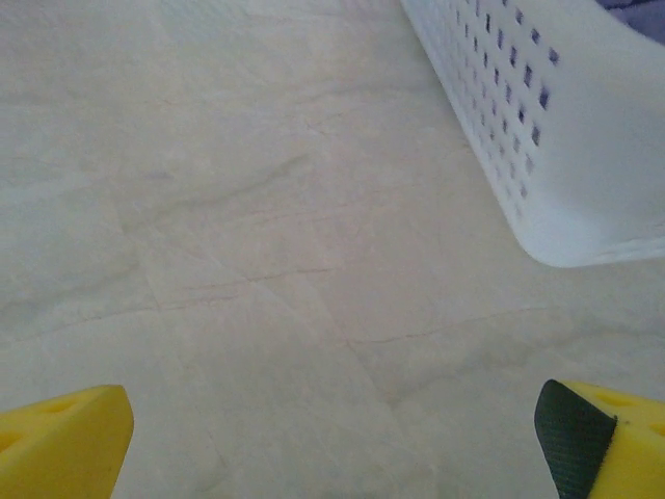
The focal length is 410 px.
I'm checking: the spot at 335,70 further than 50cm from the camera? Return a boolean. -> False
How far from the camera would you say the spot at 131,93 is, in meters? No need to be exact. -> ~0.24m
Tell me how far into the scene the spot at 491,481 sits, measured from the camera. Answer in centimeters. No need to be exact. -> ~13cm
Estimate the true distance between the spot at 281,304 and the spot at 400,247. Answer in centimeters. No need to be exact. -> ~6cm
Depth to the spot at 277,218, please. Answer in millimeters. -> ~186mm
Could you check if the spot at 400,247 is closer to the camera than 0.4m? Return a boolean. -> True
